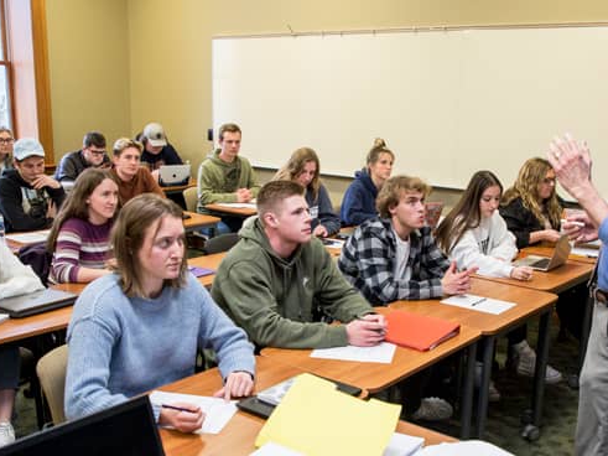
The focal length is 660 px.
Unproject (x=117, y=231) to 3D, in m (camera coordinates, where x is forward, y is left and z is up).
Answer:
(1.87, 0.52, -0.01)

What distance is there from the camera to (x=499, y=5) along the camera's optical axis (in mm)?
4736

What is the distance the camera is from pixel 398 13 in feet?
17.3

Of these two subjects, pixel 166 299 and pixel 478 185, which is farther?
pixel 478 185

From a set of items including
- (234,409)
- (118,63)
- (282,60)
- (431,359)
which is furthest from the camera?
(118,63)

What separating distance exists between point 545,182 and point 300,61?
270 centimetres

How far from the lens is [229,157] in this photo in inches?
217

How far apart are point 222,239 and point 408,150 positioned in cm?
215

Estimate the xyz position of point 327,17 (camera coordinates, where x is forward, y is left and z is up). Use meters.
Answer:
(5.73, -0.21, 1.83)

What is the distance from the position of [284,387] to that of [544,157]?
3.37 meters

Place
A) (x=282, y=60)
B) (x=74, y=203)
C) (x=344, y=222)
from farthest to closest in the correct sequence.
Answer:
(x=282, y=60), (x=344, y=222), (x=74, y=203)

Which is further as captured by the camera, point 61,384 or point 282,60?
point 282,60

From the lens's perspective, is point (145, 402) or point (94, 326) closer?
point (145, 402)

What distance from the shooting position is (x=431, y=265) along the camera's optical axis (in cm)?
309

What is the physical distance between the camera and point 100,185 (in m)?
3.12

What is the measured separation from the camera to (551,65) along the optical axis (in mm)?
4531

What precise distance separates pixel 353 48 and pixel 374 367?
4.04 metres

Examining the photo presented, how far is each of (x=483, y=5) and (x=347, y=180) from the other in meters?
1.85

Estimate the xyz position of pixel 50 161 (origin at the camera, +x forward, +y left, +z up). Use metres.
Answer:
(6.93, 2.61, 0.68)

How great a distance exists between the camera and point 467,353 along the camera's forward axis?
2.49 metres

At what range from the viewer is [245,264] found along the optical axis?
7.47 ft

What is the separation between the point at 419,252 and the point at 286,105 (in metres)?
3.38
